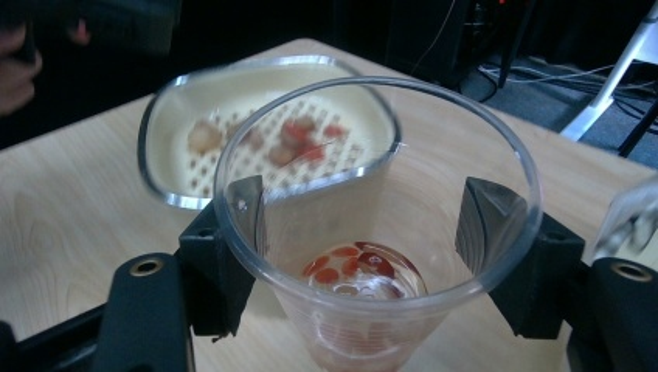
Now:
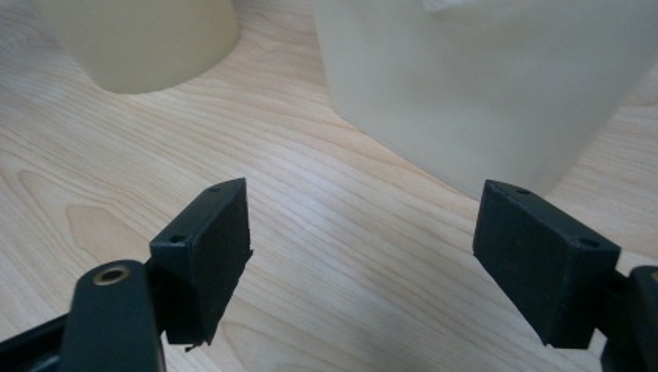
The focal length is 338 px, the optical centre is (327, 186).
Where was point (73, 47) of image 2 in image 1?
hidden
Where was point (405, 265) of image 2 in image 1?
out of view
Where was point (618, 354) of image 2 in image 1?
on the gripper
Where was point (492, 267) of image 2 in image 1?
on the gripper
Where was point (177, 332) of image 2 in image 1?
on the gripper
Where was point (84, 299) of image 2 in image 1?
on the gripper
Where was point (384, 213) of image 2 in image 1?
out of view
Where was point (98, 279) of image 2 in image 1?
on the gripper
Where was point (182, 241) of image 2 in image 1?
on the gripper
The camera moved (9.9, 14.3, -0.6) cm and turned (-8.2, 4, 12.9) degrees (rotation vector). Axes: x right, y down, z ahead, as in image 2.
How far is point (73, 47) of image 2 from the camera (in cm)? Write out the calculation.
Same point in image 1: hidden, so can't triangulate
Depth ≈ 23.7 cm
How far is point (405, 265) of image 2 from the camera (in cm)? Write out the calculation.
Same point in image 1: out of view, so can't triangulate
Depth ≈ 15.3 cm
